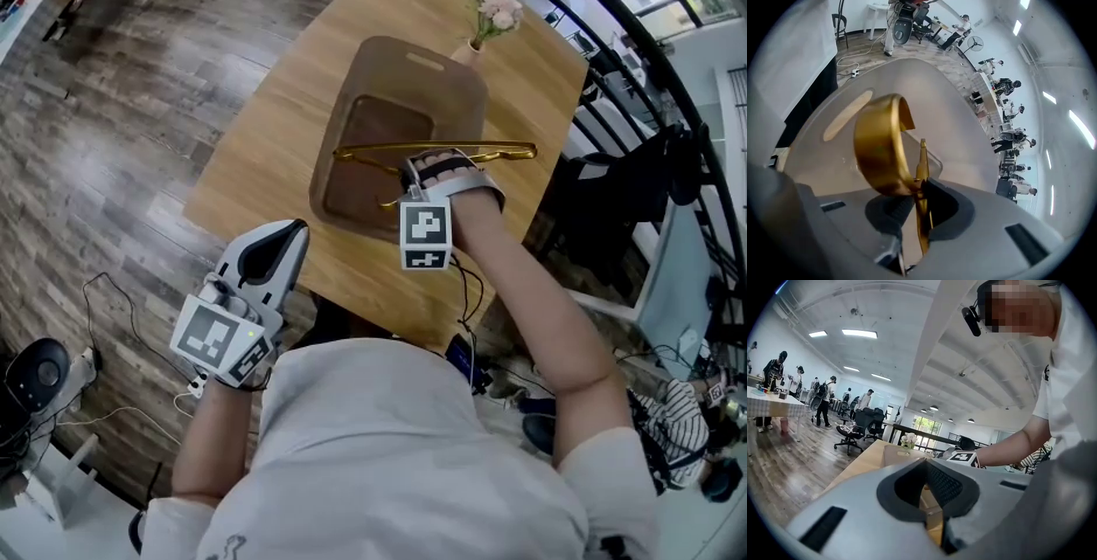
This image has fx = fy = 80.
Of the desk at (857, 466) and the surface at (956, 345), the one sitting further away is the surface at (956, 345).
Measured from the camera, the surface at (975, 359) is 2.12 m away.
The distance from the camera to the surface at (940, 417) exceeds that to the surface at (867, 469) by 5.39 m.
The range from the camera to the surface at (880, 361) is 3.88 m.
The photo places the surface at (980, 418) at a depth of 5.39 m.
